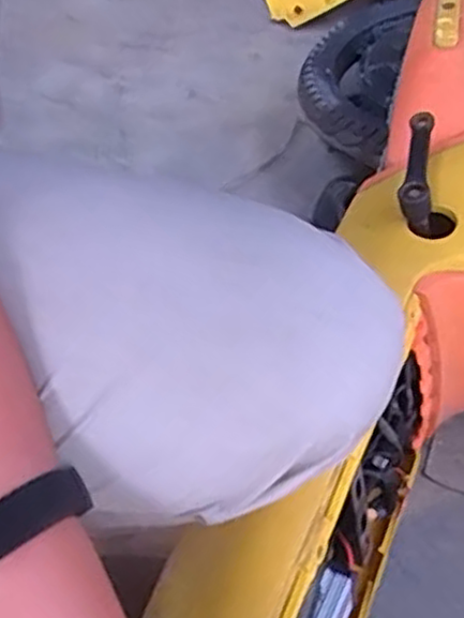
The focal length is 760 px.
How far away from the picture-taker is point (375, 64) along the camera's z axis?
1.030m

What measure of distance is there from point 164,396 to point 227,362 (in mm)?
35

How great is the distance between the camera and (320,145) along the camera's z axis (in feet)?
3.675

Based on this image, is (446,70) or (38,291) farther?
(446,70)

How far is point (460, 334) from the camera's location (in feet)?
2.209

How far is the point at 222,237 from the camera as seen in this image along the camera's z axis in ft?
1.169

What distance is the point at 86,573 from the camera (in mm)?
335

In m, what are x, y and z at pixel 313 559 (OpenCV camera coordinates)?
(0.052, 0.160, 0.499)

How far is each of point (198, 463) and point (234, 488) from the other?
0.027 m

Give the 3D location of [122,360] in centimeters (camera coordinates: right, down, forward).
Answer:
(-5.0, 2.3, 35.4)

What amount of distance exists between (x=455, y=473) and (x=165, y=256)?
60.5 cm

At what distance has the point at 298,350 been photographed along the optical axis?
13.50 inches

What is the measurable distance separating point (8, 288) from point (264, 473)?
0.152m

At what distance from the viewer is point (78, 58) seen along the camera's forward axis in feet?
4.085

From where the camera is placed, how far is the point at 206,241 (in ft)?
1.158

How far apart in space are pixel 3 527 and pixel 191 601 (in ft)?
0.670

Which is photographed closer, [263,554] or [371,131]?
[263,554]

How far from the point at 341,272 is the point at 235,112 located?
2.843 ft

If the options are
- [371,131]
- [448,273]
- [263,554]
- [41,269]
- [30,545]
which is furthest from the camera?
[371,131]

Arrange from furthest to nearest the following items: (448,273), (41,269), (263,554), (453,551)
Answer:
(453,551) > (448,273) > (263,554) > (41,269)

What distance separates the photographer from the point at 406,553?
0.803 metres

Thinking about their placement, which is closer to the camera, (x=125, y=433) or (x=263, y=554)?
(x=125, y=433)

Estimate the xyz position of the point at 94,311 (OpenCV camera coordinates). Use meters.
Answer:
(-0.063, 0.001, 0.352)
